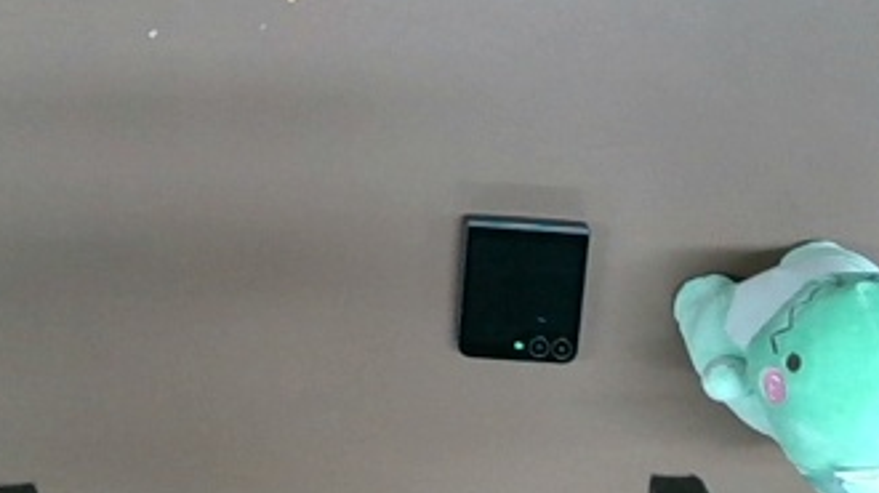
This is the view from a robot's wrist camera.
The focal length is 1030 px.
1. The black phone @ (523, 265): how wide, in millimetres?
69 mm
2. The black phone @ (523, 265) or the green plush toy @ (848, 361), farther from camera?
the black phone
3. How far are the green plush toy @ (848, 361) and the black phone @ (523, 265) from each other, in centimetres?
20.2 cm
